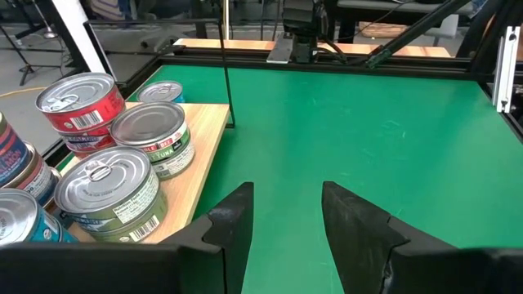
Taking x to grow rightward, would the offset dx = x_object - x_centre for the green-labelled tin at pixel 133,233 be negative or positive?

negative

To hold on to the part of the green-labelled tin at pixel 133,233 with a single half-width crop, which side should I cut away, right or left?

right

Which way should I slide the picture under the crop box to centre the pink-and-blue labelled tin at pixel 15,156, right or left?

right

